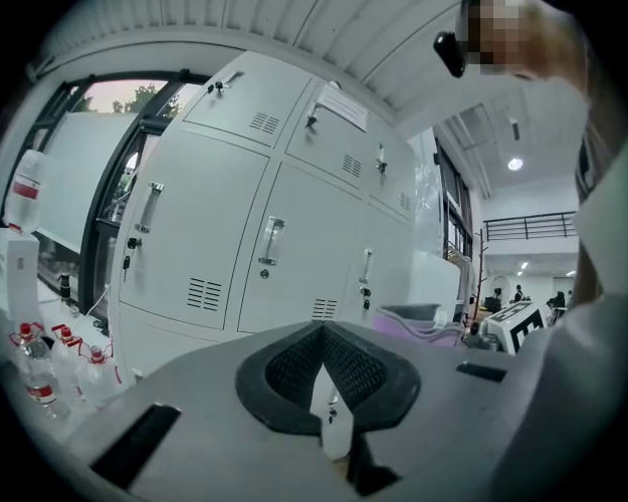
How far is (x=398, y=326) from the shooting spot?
15.1 cm

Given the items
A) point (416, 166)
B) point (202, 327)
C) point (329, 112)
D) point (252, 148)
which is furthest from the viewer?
point (416, 166)

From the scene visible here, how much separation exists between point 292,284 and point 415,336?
274 mm

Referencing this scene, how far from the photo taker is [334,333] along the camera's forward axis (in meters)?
0.10

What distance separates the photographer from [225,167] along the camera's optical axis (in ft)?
0.96

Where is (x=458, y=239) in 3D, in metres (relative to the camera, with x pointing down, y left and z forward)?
(-0.286, -3.607, 2.901)

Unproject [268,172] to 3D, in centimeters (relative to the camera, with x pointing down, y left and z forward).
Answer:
(-19.1, 11.0, 33.5)

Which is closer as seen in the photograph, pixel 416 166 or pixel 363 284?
pixel 363 284

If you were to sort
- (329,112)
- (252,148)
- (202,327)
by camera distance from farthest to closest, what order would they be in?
(329,112) → (252,148) → (202,327)

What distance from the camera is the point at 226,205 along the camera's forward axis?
29.7 centimetres

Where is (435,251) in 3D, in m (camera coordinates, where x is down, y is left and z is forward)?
(0.004, -0.755, 0.790)

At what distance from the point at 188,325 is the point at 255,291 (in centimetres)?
17.1

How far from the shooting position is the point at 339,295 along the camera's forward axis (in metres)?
0.41

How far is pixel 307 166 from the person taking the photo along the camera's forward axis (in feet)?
1.24

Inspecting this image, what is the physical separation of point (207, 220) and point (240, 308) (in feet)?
0.67

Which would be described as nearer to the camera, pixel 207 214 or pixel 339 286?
pixel 207 214

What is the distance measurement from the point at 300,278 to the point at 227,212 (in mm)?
226

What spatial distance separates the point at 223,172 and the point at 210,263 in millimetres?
205

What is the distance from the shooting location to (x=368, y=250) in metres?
0.46

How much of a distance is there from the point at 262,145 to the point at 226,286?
1.150 feet

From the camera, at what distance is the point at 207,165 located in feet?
0.90

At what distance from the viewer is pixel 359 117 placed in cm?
47.1

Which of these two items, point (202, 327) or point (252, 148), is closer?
point (202, 327)
